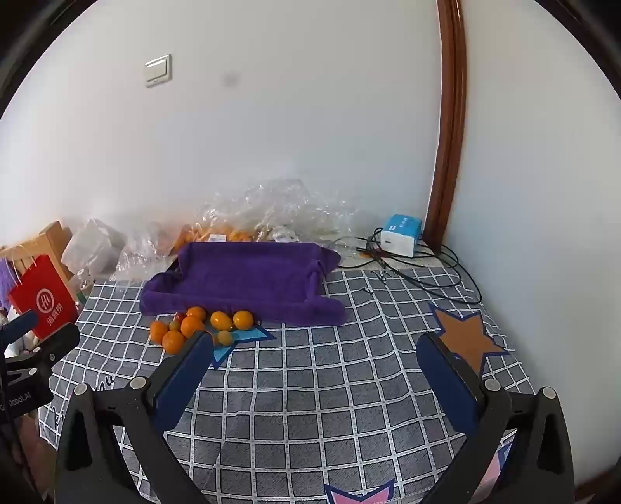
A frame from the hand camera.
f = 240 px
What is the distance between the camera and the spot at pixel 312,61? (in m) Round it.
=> 0.44m.
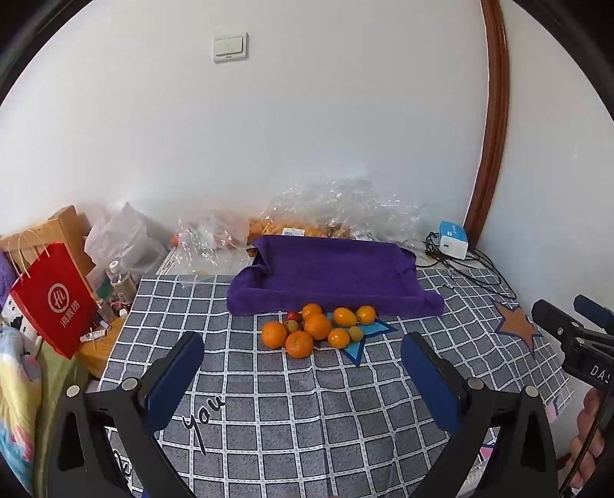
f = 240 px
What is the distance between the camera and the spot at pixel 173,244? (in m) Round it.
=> 0.56m.
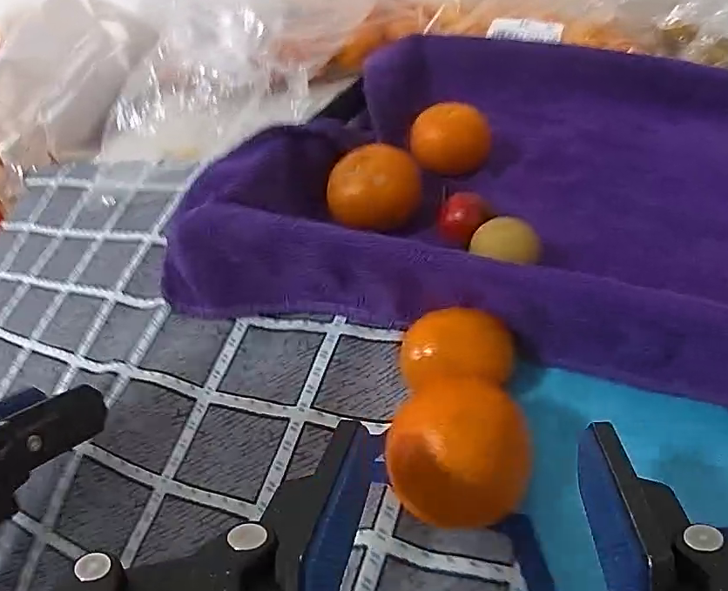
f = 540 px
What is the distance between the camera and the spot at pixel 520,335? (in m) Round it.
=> 0.17m.
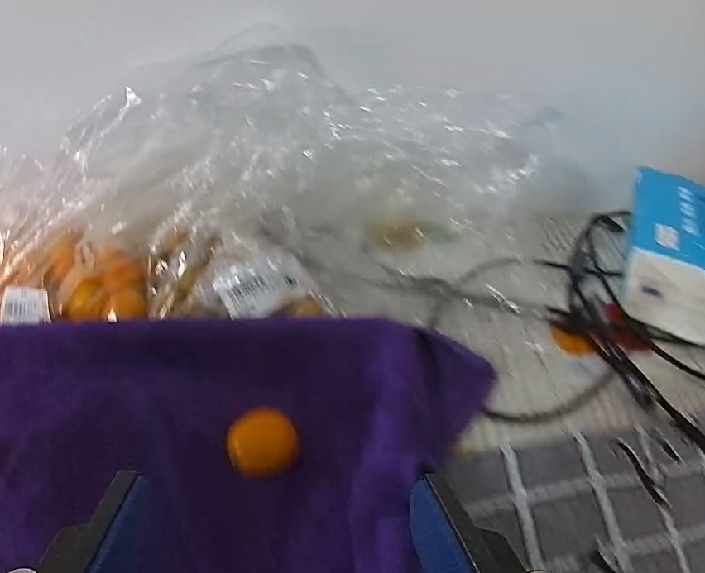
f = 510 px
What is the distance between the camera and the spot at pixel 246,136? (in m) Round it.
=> 0.33m.
